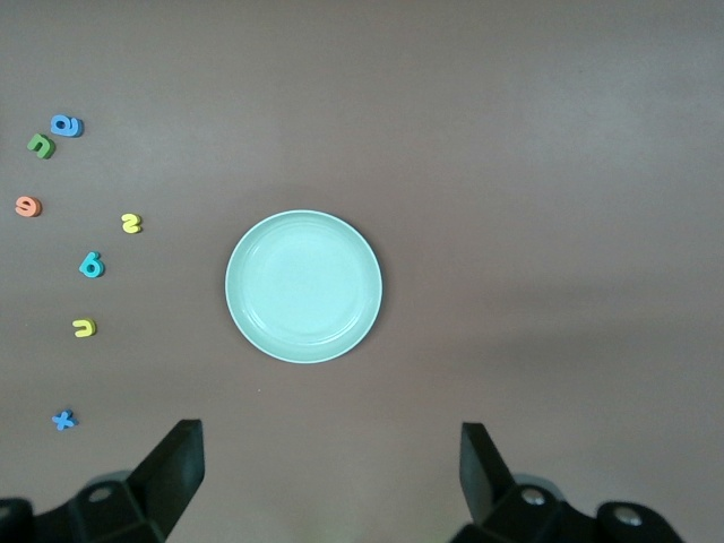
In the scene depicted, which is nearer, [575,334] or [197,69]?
[197,69]

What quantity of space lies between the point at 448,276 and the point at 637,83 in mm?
332

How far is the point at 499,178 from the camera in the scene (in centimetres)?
55.5

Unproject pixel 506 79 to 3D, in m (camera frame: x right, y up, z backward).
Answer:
(0.174, 0.238, -0.535)

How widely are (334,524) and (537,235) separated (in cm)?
50.3

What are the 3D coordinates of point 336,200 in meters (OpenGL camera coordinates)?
(-0.036, 0.093, -0.561)

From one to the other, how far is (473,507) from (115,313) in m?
0.589

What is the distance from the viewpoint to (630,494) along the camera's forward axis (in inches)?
24.72

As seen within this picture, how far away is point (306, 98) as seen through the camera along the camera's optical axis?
1.772 feet

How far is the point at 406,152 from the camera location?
0.550 meters

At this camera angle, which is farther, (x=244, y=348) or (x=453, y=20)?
(x=244, y=348)

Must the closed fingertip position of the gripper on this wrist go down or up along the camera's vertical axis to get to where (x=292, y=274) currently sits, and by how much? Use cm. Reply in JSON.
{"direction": "up", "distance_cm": 5.8}

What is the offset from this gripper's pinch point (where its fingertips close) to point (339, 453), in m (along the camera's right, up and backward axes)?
(-0.025, -0.196, -0.457)

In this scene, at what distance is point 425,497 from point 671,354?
0.395 metres

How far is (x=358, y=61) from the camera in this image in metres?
0.533

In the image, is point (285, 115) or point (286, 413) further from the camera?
point (286, 413)

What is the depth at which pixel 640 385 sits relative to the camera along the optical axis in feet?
1.969

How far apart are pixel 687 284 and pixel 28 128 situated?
0.876 meters

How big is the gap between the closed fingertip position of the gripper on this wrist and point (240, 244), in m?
0.420

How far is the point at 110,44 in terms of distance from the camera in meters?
0.531

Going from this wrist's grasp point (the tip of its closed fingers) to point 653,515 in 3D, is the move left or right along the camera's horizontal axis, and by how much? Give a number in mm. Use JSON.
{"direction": "right", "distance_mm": 76}

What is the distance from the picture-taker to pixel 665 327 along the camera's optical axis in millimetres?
586

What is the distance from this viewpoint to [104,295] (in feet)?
1.919

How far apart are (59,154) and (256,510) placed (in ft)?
1.829

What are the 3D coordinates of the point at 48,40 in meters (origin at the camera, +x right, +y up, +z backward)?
(-0.387, 0.285, -0.530)
